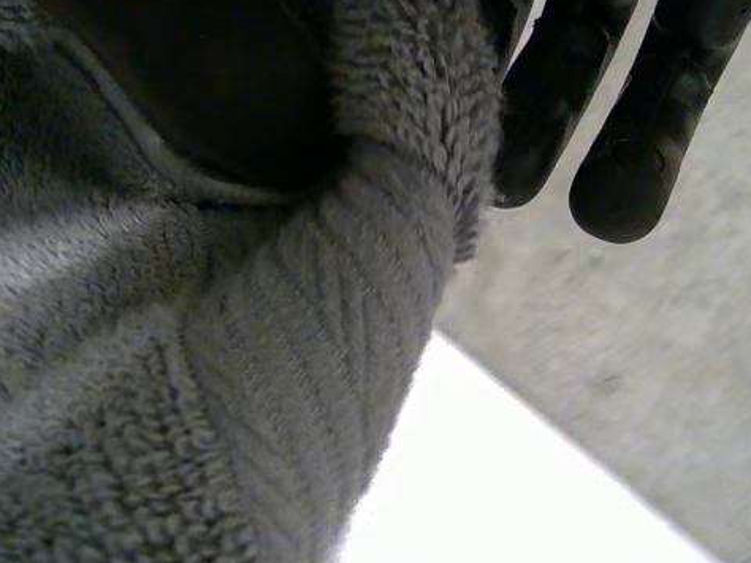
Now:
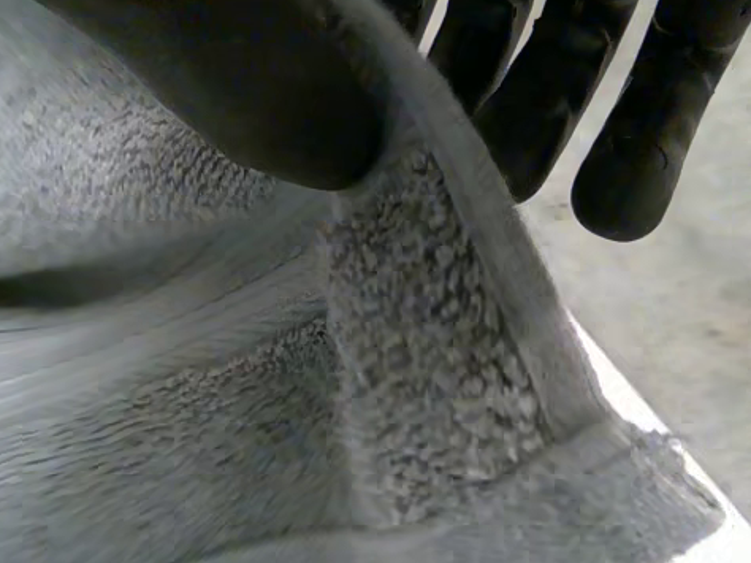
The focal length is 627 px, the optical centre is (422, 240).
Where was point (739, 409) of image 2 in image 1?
out of view
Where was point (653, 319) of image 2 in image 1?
[747, 493]
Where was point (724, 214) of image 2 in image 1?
out of view
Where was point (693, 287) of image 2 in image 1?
out of view
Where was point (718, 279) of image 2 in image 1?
out of view
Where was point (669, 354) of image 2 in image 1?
out of view
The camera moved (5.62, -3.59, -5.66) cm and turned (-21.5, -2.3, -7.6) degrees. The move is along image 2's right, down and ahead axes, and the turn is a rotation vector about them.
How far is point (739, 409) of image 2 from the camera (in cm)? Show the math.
Same point in image 1: out of view, so can't triangulate
Depth ≈ 63.5 cm
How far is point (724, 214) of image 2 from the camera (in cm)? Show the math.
Same point in image 1: out of view, so can't triangulate
Depth ≈ 60.3 cm
